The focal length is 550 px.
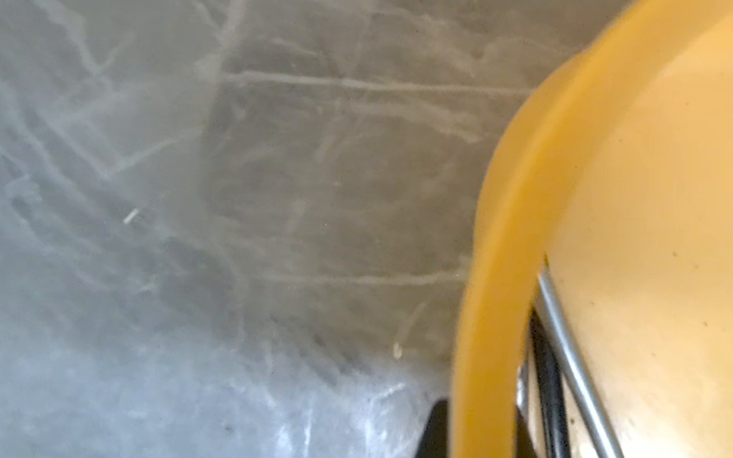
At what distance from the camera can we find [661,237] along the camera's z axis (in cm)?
10.7

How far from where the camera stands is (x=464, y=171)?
0.11m

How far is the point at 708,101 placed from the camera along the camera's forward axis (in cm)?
10.0

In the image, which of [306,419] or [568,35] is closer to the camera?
[568,35]

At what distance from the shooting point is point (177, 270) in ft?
0.38

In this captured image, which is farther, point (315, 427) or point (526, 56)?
point (315, 427)

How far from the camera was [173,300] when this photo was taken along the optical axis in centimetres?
11.8

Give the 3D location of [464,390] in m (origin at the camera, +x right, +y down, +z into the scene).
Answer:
(0.011, 0.016, 0.065)

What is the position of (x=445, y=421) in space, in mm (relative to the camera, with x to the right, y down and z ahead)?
(13, 28, 94)

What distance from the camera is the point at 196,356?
121 millimetres

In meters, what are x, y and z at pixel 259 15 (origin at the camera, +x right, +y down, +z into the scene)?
(-0.019, -0.037, 0.102)

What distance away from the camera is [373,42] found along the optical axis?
0.336 feet

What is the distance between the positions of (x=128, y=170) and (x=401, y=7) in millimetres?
58

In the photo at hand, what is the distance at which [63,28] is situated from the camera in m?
0.10

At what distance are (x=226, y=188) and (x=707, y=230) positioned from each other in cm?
9.7

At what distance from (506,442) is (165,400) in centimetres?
7.8

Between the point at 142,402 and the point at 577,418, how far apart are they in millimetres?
86

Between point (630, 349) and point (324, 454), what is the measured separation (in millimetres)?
66

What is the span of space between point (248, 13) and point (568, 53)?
61mm

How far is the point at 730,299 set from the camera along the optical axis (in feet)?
0.36

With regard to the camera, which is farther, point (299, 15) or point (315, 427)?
point (315, 427)
